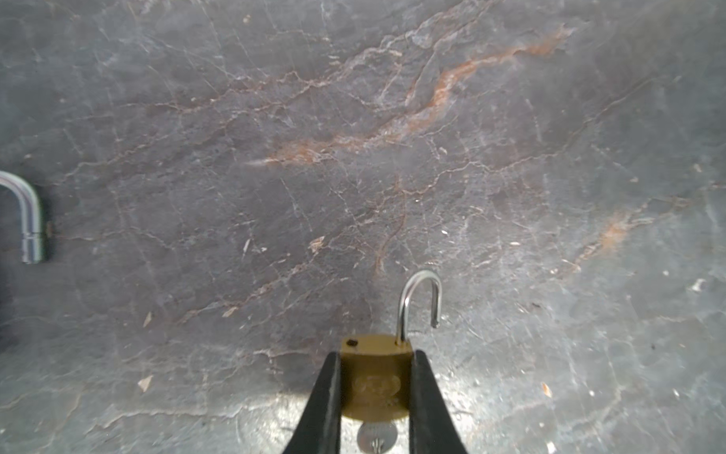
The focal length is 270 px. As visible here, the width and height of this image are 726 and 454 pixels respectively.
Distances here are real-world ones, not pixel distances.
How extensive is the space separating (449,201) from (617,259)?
0.310 feet

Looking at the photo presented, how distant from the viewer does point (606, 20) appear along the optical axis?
0.140 m

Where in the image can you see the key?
(377, 438)

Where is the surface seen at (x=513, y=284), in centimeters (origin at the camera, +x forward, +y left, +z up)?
(13.0, -7.5, -2.7)

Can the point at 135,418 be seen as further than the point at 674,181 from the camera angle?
No

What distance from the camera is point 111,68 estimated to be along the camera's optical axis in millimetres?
120

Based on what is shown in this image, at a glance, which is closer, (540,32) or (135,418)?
(135,418)

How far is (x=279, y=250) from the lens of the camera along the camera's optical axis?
12.3 cm

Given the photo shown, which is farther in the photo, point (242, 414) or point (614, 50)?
point (614, 50)

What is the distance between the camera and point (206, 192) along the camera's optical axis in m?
0.121

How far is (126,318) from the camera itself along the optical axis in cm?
11.7

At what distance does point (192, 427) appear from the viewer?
0.117 metres

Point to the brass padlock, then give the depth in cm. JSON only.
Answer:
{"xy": [375, 383], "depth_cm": 8.0}

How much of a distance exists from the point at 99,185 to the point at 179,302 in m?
0.059

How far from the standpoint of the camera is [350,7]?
0.129 m

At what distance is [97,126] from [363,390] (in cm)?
15.0

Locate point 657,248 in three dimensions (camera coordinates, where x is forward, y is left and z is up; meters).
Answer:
(0.137, -0.157, -0.011)

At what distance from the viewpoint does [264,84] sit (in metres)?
0.125

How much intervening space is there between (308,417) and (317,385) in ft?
0.038
